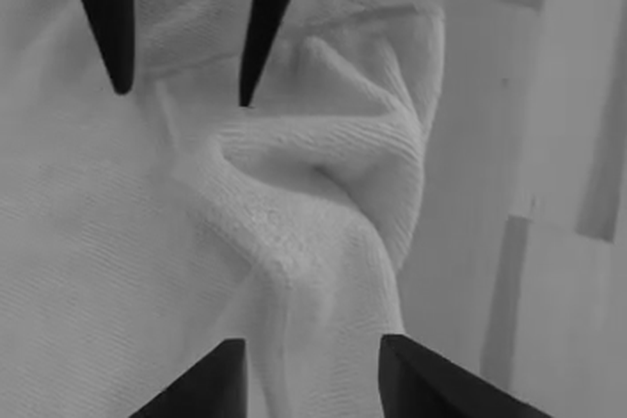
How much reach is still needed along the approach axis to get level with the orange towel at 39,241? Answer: 11.7 centimeters
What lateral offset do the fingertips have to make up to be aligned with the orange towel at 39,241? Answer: left: 9.6 centimeters
